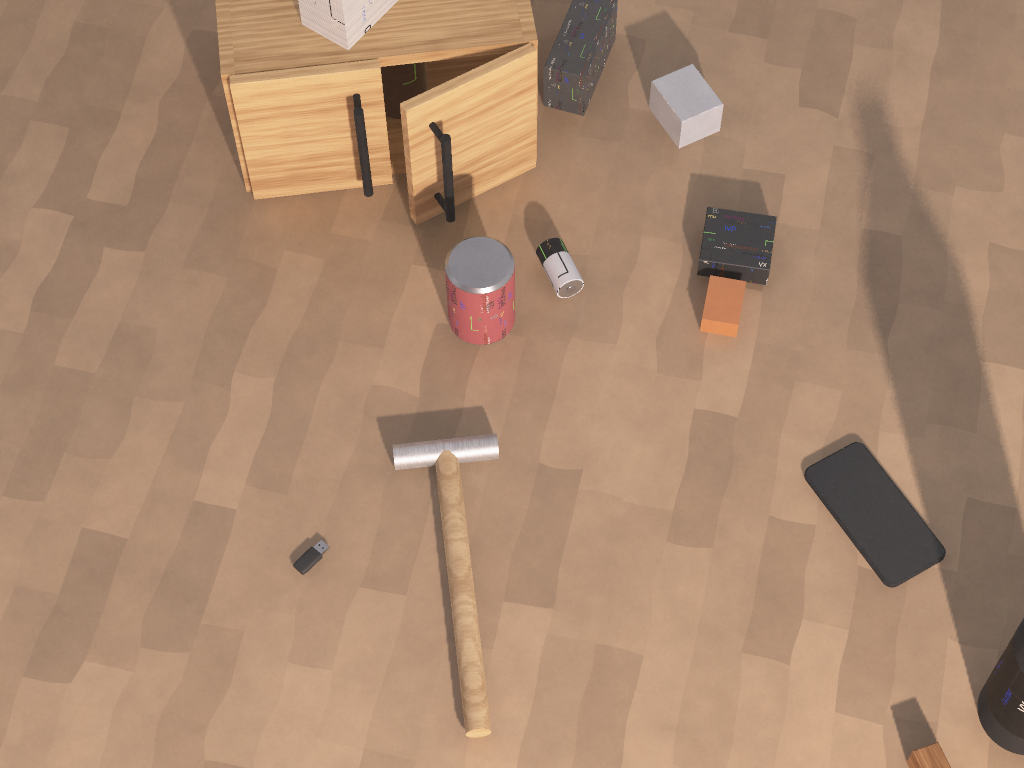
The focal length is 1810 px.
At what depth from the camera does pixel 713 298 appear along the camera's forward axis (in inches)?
78.49

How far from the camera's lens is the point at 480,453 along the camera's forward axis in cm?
190.2

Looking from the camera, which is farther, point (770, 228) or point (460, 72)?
point (460, 72)

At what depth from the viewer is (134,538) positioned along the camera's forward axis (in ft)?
6.161

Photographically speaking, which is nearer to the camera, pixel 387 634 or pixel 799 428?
pixel 387 634

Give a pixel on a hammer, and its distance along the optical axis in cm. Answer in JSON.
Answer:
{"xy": [458, 559], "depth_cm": 183.5}

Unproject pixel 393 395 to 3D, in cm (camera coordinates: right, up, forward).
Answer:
(-12.8, -1.2, 196.3)

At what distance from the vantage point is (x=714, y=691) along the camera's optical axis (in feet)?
5.865

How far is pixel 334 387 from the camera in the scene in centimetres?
196.9

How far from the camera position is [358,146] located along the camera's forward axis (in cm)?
198.7

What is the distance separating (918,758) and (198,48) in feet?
3.914

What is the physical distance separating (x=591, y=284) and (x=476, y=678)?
49.5 centimetres

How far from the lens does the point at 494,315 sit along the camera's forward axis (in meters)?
1.945

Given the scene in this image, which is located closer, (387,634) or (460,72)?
(387,634)

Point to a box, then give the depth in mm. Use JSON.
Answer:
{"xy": [737, 245], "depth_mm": 2023}

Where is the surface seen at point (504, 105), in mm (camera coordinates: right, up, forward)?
(-8, 305, 1988)

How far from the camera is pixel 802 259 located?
2050mm

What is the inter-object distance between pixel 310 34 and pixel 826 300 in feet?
2.093

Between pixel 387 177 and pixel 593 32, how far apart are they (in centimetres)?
29.9
